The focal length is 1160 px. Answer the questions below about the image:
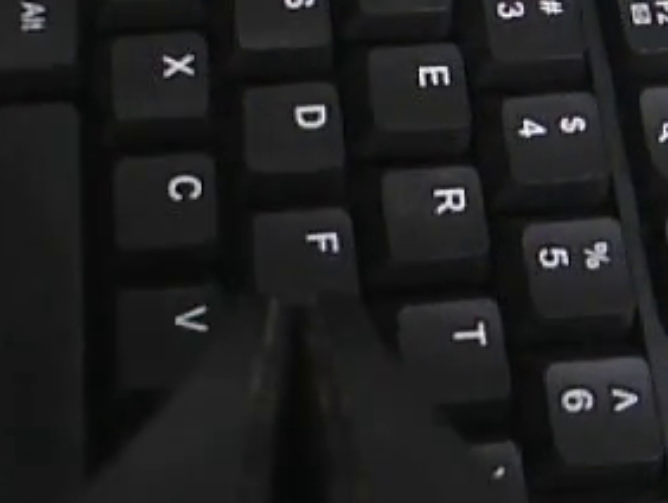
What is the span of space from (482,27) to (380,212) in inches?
1.31

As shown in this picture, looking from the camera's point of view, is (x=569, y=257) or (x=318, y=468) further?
(x=569, y=257)

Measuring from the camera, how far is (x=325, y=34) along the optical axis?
0.17 m

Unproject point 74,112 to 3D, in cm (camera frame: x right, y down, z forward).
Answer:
(-3.8, -2.0, 16.8)

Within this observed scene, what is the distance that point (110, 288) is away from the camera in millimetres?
164

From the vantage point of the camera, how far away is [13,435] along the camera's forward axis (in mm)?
158

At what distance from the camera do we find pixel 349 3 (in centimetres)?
17.6

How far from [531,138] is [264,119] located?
0.04 meters

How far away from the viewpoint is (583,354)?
166mm

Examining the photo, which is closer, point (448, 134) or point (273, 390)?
point (273, 390)

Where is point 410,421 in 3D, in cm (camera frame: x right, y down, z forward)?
(0.6, 1.3, 9.1)

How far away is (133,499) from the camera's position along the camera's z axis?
3.05 inches

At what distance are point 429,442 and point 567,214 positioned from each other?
0.296ft

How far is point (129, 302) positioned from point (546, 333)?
5.8cm

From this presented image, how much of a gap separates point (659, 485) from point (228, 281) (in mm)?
64

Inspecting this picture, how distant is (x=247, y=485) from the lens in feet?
0.27

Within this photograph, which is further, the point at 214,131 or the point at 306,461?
the point at 214,131

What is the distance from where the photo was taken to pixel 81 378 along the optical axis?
0.16 metres

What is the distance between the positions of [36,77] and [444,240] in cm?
6.5

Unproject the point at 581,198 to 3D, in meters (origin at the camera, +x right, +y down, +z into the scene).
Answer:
(0.036, -0.008, 0.172)

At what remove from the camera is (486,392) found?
16.2 centimetres
